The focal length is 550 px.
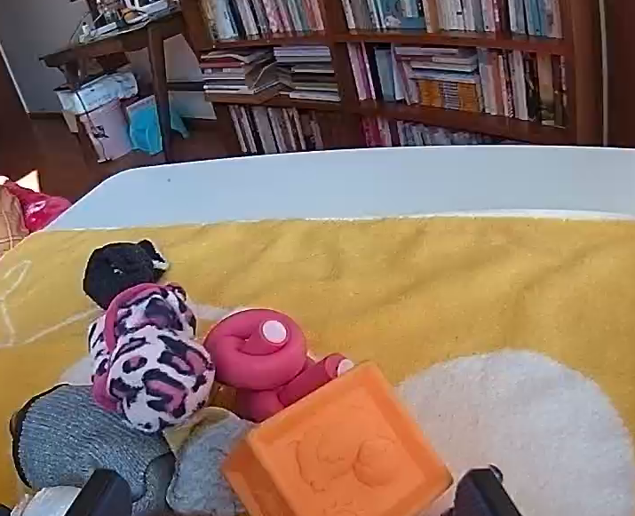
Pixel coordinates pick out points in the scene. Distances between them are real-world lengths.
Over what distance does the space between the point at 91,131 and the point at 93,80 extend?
0.310m

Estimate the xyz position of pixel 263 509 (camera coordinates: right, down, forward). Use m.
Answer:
(-0.019, 0.091, 0.183)

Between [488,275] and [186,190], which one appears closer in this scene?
[488,275]

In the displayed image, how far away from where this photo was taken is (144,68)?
3.002 m

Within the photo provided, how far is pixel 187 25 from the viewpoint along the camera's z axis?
2154mm

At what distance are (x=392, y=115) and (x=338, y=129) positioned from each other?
29.3cm

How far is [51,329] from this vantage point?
388mm

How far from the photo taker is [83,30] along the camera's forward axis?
7.900ft

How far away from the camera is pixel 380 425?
0.178 metres

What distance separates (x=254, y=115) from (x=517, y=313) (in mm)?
2109

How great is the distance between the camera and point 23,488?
0.822 feet

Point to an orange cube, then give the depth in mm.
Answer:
[337, 464], 166 mm

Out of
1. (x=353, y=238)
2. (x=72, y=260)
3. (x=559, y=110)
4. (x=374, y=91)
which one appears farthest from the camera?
(x=374, y=91)

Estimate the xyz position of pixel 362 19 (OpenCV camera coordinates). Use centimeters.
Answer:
(15.0, -77.4, 163.8)

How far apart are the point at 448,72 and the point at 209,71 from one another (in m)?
1.113

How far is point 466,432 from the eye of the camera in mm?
234

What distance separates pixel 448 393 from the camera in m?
0.257

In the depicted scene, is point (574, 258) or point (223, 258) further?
point (223, 258)
